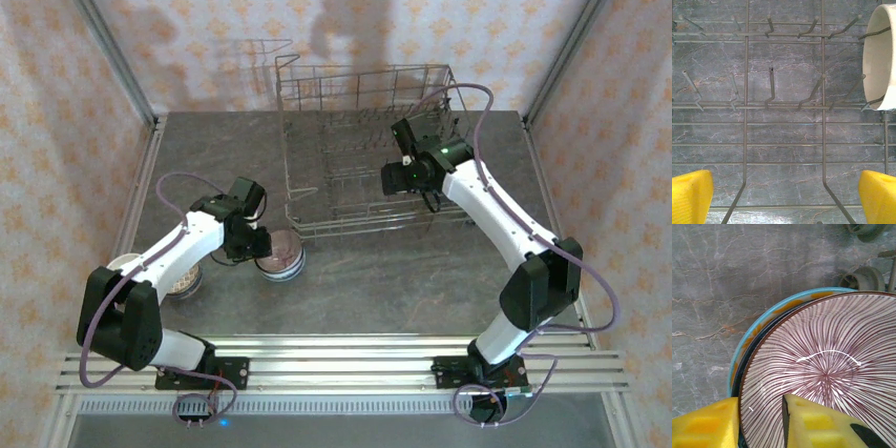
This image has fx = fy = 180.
jaw alignment to the rack wheel near x=860, y=278:
right by 66 millimetres; up by 54 millimetres
the rack wheel near x=860, y=278 approach depth from the gripper tips:
62 millimetres
